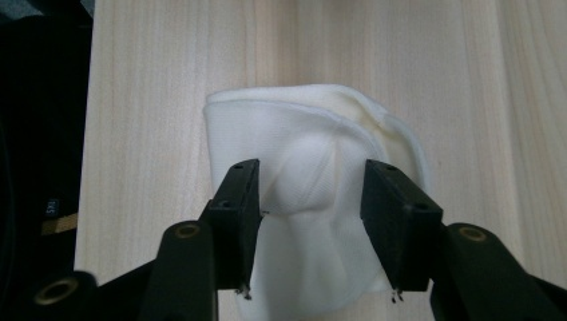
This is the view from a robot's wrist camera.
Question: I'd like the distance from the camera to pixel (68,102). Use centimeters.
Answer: Roughly 24.1 cm.

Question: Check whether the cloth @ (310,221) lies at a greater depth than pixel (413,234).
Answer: Yes.

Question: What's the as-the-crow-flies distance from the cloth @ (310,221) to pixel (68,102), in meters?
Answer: Roughly 0.243 m.

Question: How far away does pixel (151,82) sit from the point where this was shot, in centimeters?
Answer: Roughly 14.6 cm.

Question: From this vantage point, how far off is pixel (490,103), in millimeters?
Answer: Roughly 138 mm.

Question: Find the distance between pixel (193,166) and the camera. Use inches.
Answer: Roughly 5.5 in.

